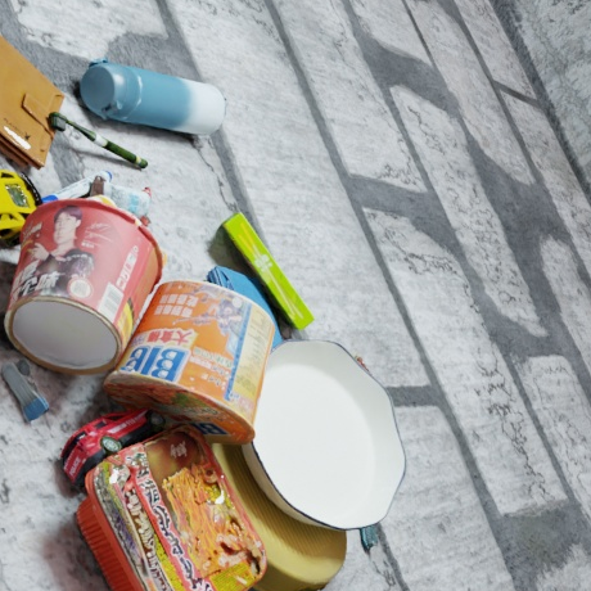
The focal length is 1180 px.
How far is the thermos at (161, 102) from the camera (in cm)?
139.6
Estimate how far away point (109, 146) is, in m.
1.281
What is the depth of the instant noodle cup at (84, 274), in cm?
106.5
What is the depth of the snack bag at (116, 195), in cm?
128.0
